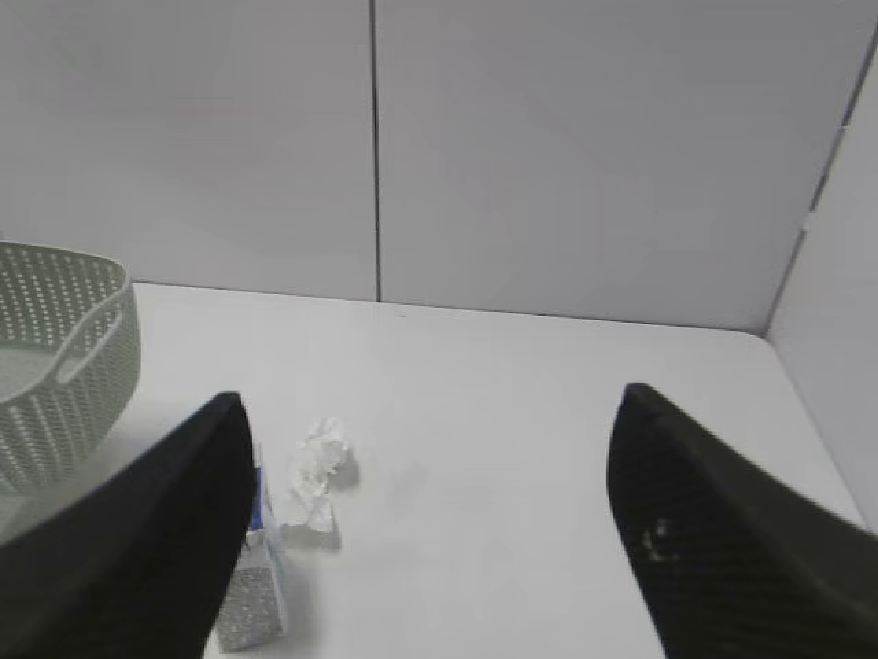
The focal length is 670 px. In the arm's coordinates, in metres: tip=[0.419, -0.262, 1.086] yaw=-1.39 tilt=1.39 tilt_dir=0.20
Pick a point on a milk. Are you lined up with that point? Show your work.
Milk: at (254, 584)
Going straight down, the gripper lands: below the image
Offset right in the image ~ -0.110 m
Offset up in the image ~ 0.126 m
Image right, in the arm's axes = (cos(yaw), sin(yaw)) = (cos(-1.39), sin(-1.39)) = (0.180, -0.984)
Image up, in the arm's axes = (-sin(yaw), cos(yaw)) = (0.984, 0.180)
Move = offset right * image right + offset up * image up = -0.110 * (0.180, -0.984) + 0.126 * (0.984, 0.180) = (0.104, 0.131) m
New position = tip + move = (0.419, -0.262) + (0.104, 0.131) = (0.523, -0.131) m
Distance to move = sqrt(0.104**2 + 0.131**2) = 0.167 m
Lined up (within 0.02 m)? 0.167 >= 0.02, so no
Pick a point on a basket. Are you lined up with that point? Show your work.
Basket: at (63, 357)
Going straight down, the gripper lands: below the image
Offset right in the image ~ -0.202 m
Offset up in the image ~ 0.197 m
Image right, in the arm's axes = (cos(yaw), sin(yaw)) = (cos(-1.39), sin(-1.39)) = (0.180, -0.984)
Image up, in the arm's axes = (-sin(yaw), cos(yaw)) = (0.984, 0.180)
Move = offset right * image right + offset up * image up = -0.202 * (0.180, -0.984) + 0.197 * (0.984, 0.180) = (0.157, 0.234) m
New position = tip + move = (0.419, -0.262) + (0.157, 0.234) = (0.576, -0.028) m
Distance to move = sqrt(0.157**2 + 0.234**2) = 0.282 m
Lined up (within 0.02 m)? 0.282 >= 0.02, so no
